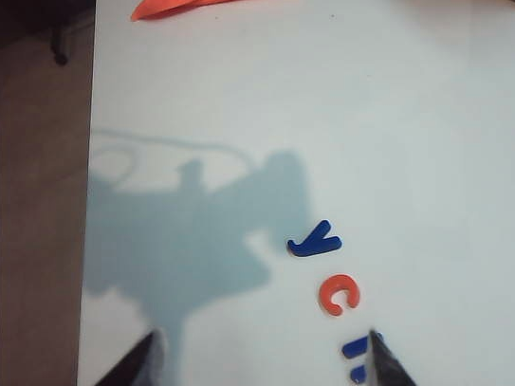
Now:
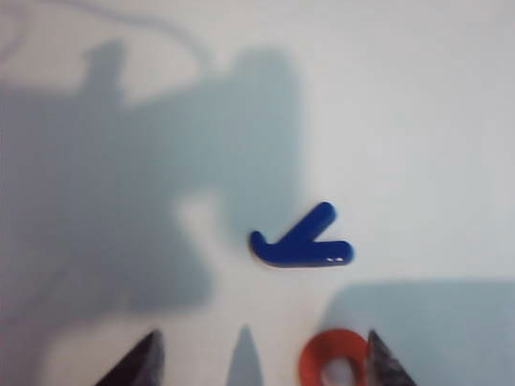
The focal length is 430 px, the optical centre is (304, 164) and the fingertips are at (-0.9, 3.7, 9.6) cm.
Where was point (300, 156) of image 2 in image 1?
[308, 200]
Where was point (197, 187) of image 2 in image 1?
[253, 227]
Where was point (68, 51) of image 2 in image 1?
[166, 168]
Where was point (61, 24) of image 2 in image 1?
[159, 154]
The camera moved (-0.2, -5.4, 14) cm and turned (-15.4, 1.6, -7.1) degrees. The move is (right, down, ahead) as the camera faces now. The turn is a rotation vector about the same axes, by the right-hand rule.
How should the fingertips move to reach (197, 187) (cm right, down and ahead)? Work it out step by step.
Match in image 1: (253, 227)
Lens distortion: small
With the camera's turn undone = (253, 227) rotated by (15.4, -1.6, 7.1) degrees = (241, 103)
Parallax in y = 103 - 187 = -84 px
Pixels from centre = 103 - 164 = -61 px
Depth = (focal length * move down - pixels from centre * move ahead) / parallax = (430 * (-5.4) - (-61) * 14) / (-84) = (-2322 - (-854)) / (-84) = -1468 / (-84) = 17.5 cm
Right of the camera = (x - centre x) * depth / focal length = (197 - 304) * 17.5 / 430 = -4.4 cm
Down from the camera = (y - centre y) * depth / focal length = (187 - 164) * 17.5 / 430 = 0.9 cm
Offset = (right, down, depth) - fingertips = (-4.4, 0.9, 17.5) - (-0.9, 3.7, 9.6) = (-3.5, -2.8, 7.9) cm
Between the fingers? no
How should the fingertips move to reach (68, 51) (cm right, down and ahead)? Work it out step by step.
Match in image 1: (166, 168)
Lens distortion: small
With the camera's turn undone = (166, 168) rotated by (15.4, -1.6, 7.1) degrees = (155, 30)
Parallax in x = 155 - 68 = 87 px
Pixels from centre = 155 - 304 = -149 px
Depth = (focal length * move right - pixels from centre * move ahead) / parallax = (430 * (-0.2) - (-149) * 14) / 87 = (-86 - (-2086)) / 87 = 2000 / 87 = 23.0 cm
Right of the camera = (x - centre x) * depth / focal length = (68 - 304) * 23.0 / 430 = -12.6 cm
Down from the camera = (y - centre y) * depth / focal length = (51 - 164) * 23.0 / 430 = -6.0 cm
Offset = (right, down, depth) - fingertips = (-12.6, -6.0, 23.0) - (-0.9, 3.7, 9.6) = (-11.7, -9.7, 13.4) cm
Between the fingers? no
